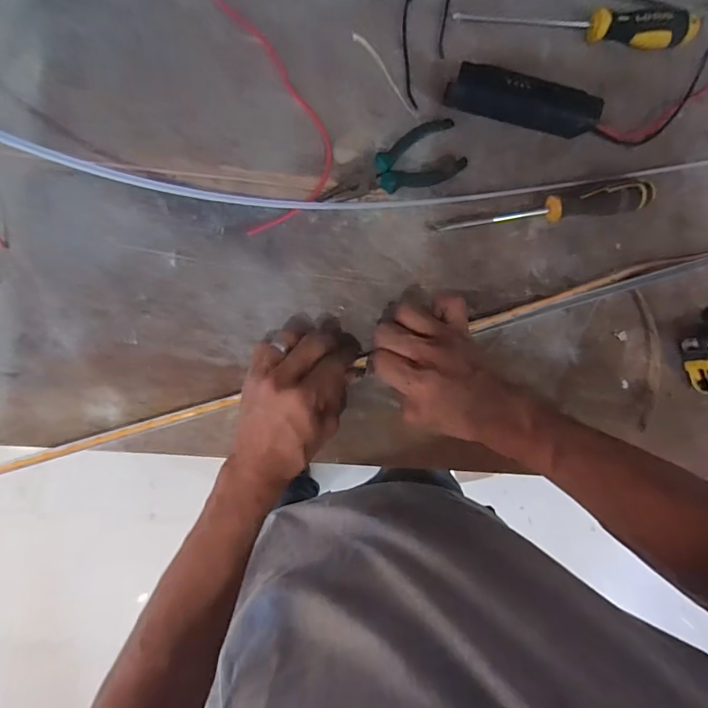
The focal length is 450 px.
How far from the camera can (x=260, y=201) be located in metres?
0.426

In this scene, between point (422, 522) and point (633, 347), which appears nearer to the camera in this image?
point (422, 522)

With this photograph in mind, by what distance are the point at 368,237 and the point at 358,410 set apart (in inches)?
6.69

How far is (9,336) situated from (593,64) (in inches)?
25.07

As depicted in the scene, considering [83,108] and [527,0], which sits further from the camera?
[527,0]

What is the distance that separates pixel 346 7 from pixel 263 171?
0.603ft

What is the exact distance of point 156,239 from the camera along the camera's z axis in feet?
1.364

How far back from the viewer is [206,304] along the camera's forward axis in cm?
41.7

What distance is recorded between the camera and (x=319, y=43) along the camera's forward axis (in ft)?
1.427

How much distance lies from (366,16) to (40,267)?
391 millimetres

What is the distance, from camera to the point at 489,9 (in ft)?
1.491

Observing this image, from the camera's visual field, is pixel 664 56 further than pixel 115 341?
Yes

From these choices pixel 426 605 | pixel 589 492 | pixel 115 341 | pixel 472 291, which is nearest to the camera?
pixel 426 605

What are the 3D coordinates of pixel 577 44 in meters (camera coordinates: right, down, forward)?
(0.237, -0.327, 0.469)

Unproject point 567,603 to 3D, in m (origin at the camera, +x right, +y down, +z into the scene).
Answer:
(0.137, 0.160, 0.284)

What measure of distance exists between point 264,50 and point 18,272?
0.306 meters

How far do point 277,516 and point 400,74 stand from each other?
50.3cm

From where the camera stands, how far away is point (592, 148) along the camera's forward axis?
468 mm

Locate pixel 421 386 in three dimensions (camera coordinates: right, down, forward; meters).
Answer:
(0.055, 0.026, 0.360)

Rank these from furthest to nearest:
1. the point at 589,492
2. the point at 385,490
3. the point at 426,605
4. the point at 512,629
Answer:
the point at 385,490, the point at 589,492, the point at 426,605, the point at 512,629

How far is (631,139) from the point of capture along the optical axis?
1.507 feet

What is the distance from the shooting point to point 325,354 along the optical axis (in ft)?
1.238

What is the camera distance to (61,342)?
402mm
